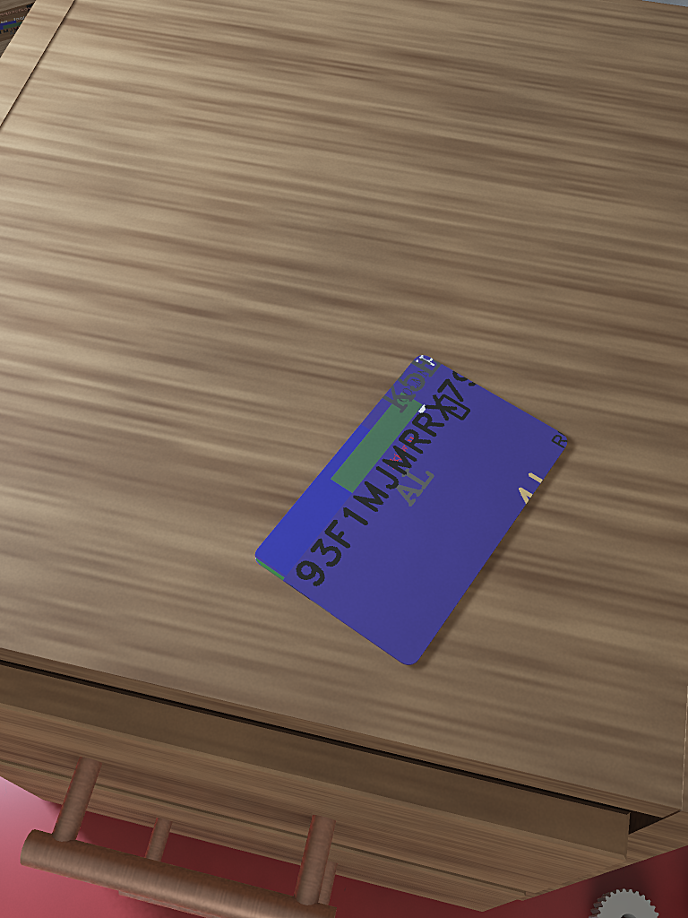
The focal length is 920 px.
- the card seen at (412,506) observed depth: 26.3 cm
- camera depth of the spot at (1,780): 52.2 cm
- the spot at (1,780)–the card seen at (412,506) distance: 37.7 cm
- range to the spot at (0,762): 38.7 cm
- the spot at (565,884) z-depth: 39.3 cm
